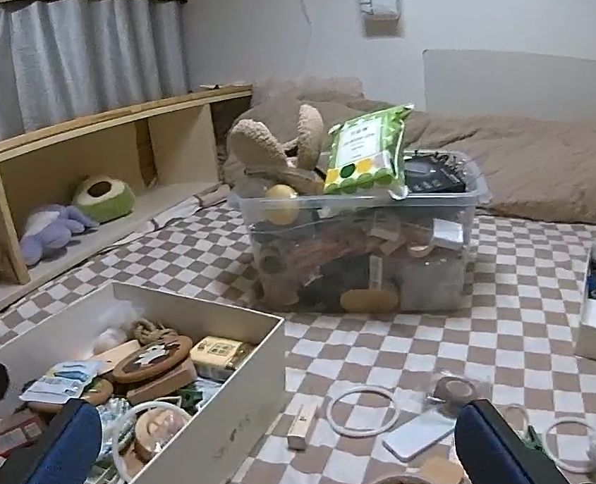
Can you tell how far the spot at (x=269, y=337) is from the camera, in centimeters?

42.7

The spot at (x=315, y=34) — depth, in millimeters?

1340

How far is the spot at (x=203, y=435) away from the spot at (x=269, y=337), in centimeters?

13.0

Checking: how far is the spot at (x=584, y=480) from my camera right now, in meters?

0.306

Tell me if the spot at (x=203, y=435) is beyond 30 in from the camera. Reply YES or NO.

NO.

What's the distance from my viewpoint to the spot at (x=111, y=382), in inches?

16.8

